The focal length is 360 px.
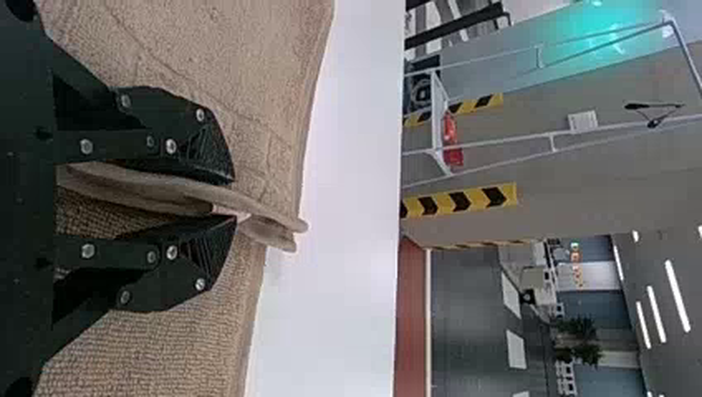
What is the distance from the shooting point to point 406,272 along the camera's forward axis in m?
2.603

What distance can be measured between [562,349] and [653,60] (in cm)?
1299.8

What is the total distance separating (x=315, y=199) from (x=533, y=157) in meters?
1.887

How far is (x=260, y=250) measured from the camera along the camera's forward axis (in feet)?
0.777

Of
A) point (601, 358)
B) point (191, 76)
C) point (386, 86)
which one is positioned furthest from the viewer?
point (601, 358)

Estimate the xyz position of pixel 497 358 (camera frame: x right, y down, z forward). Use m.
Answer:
(1.936, 2.215, 4.902)

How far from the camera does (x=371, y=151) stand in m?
0.401

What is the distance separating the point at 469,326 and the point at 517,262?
315.6cm

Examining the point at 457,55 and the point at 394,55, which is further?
the point at 457,55

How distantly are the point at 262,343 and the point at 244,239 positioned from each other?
0.068 meters

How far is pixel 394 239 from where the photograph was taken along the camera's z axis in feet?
1.383

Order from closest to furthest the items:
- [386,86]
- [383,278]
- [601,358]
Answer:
1. [383,278]
2. [386,86]
3. [601,358]

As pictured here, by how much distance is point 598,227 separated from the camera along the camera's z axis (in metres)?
2.192

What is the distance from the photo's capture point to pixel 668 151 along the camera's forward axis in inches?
63.56

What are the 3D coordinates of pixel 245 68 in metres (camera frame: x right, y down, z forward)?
(-0.075, -0.087, 0.243)

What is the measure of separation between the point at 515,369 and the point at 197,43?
696.6 cm

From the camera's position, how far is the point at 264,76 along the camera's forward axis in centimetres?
25.6

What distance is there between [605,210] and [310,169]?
2186 millimetres

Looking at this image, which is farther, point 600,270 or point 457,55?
point 600,270

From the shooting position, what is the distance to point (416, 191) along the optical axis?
219.9 cm

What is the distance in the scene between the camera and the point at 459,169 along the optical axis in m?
2.068

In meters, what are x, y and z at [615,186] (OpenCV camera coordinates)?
(1.255, -0.053, 1.729)

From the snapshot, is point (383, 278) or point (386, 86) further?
point (386, 86)
